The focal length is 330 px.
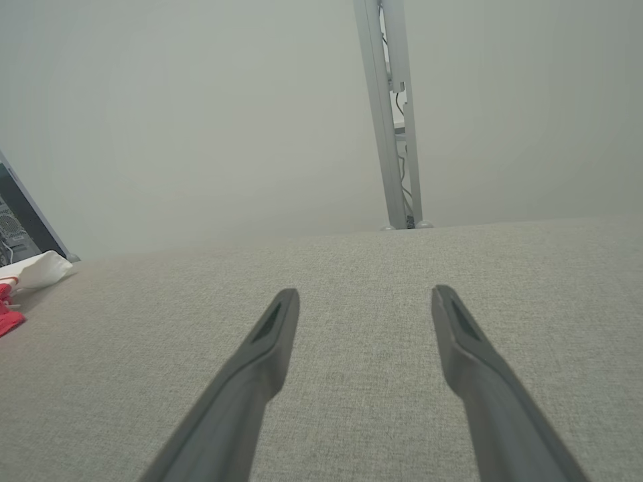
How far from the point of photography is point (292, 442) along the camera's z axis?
0.545ft

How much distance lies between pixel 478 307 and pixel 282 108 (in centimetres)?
53.2

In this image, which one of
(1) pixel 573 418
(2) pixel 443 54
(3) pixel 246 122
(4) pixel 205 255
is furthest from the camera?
(3) pixel 246 122

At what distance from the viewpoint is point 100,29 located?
26.45 inches

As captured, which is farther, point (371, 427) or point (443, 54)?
point (443, 54)

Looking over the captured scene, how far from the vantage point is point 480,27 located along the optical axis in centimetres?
48.2

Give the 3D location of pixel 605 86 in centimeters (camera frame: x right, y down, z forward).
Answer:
(41.6, -23.1, 45.0)

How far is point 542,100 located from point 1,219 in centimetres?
163.0

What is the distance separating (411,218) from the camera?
658 millimetres

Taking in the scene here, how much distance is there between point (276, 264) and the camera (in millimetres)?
364

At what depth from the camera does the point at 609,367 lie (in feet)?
0.504

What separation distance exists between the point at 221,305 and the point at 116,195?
27.33 inches

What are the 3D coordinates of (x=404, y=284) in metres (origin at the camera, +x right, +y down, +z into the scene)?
(0.068, 0.036, 0.267)

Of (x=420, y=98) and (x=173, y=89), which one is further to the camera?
(x=173, y=89)

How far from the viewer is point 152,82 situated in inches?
27.10

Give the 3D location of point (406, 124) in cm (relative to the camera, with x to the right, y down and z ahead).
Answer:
(14.7, -20.3, 58.0)

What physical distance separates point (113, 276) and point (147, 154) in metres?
0.402

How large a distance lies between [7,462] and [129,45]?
0.694 meters

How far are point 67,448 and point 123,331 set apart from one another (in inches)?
4.52

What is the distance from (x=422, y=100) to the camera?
55.6 centimetres

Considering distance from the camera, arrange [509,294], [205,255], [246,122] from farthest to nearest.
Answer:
[246,122] > [205,255] > [509,294]

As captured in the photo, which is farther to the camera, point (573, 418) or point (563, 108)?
point (563, 108)

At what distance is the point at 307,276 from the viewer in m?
0.320
